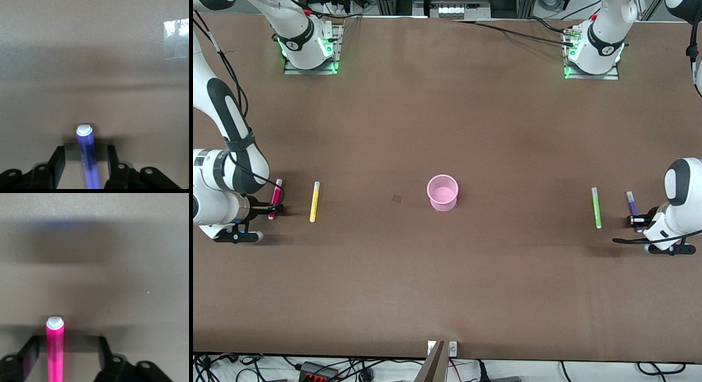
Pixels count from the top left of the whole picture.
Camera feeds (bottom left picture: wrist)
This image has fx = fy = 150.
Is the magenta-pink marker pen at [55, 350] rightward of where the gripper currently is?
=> no
